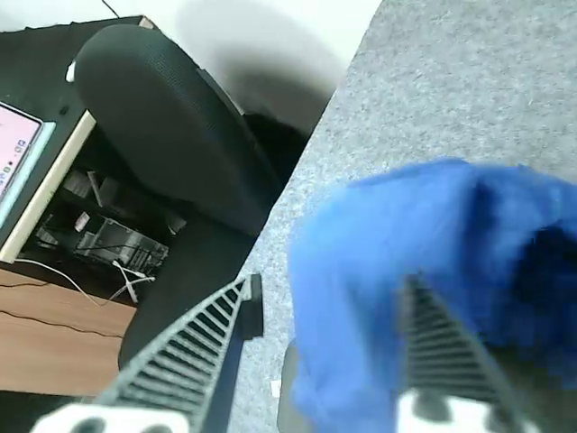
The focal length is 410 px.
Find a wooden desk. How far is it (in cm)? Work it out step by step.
Pixel: (54, 338)
Opposite edges: (38, 392), (67, 290)
Span in pixels = sqrt((67 - 38)**2 + (392 - 290)**2) = 106 px
Real span ~ 28.1 cm
Distance from the camera = focal length * real span / span in pixels = 410 * 28.1 / 106 = 108.7 cm
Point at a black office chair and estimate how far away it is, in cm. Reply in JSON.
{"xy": [172, 145], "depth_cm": 67.6}
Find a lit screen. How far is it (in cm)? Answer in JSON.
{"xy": [13, 135], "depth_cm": 89.4}
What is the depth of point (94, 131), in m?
0.882
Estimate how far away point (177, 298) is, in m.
0.982
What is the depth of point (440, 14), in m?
0.469
